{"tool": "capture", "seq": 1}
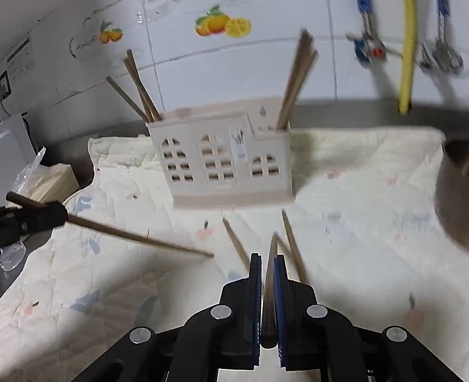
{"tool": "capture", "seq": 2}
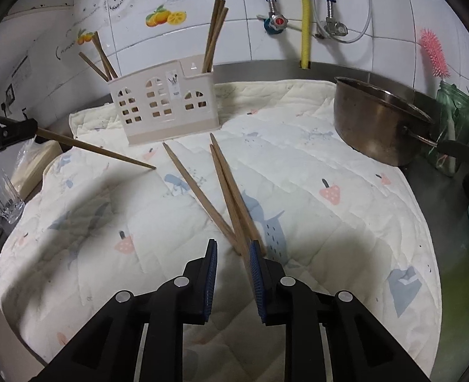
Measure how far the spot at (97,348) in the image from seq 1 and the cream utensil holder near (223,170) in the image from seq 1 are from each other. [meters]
0.28 meters
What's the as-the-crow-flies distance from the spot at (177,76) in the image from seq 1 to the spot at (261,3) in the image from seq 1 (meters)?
0.20 meters
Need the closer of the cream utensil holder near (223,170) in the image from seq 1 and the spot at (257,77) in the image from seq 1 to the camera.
the cream utensil holder near (223,170) in the image from seq 1
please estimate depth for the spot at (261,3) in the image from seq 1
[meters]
0.34 meters
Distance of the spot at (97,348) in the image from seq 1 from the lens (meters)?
0.21 meters
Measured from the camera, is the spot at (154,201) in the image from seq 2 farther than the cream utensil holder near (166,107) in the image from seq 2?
no
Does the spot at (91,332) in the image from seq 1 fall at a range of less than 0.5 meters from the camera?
yes
